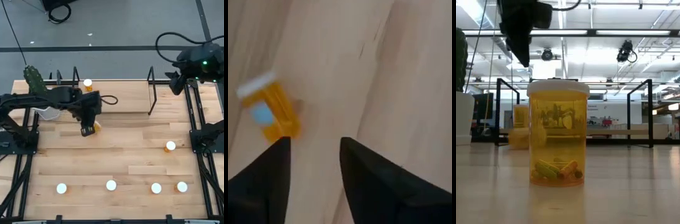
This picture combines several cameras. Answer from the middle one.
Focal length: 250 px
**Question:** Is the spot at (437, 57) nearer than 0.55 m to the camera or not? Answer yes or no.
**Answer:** Yes

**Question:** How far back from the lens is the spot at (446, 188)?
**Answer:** The depth is 0.327 m.

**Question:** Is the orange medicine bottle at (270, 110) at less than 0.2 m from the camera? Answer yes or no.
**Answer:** No

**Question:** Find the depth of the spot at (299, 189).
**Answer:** Close to 0.289 m.

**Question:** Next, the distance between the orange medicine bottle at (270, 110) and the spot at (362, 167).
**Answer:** About 0.207 m apart.

